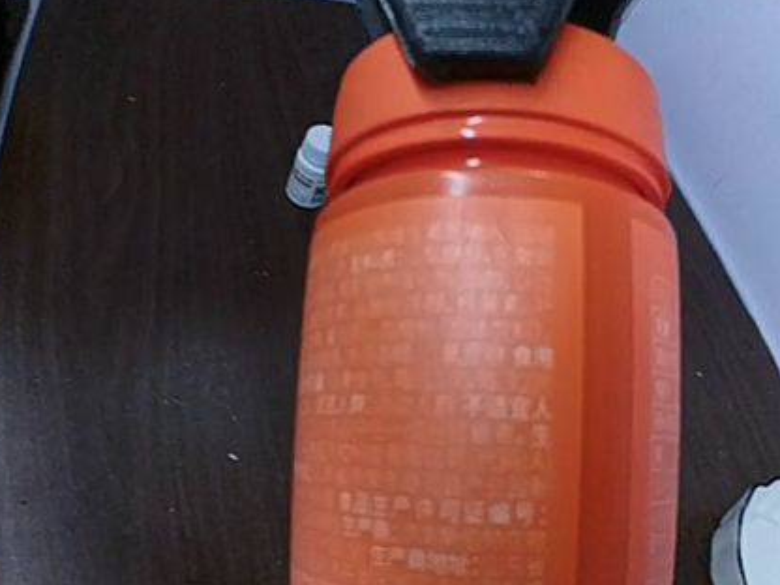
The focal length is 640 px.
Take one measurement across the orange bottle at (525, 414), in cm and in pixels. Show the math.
Actual size ≈ 4.9 cm
Endpoints: (298, 410), (677, 418)
Apparent size = √((677 − 298)² + (418 − 410)²) = 379 px
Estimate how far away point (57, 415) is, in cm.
30.4
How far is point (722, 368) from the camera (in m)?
0.580
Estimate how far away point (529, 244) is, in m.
0.070
